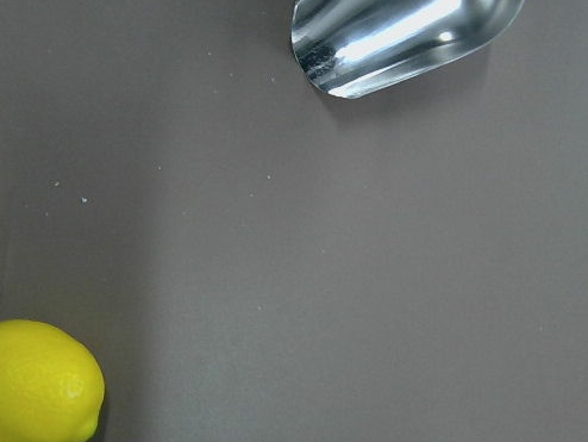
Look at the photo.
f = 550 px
What depth does the camera see point (92, 321) at?
[A] 1.749 meters
[B] 0.362 meters
[C] 0.165 meters
[D] 0.796 meters
B
How far off is point (70, 148) from whoever took this picture?
[A] 1.412 meters
[B] 0.703 meters
[C] 0.350 meters
C
Report the depth value at point (224, 175).
[A] 0.360 meters
[B] 0.733 meters
A
Is the gap between the camera and point (44, 436) smaller than 0.1 meters?
[A] No
[B] Yes
A
Give me the depth of point (10, 186).
[A] 0.176 meters
[B] 0.349 meters
B
Is distance camera to point (5, 156) smaller than 0.5 meters?
[A] Yes
[B] No
A
Checking: how far is point (10, 186) from point (5, 156)?
0.019 meters
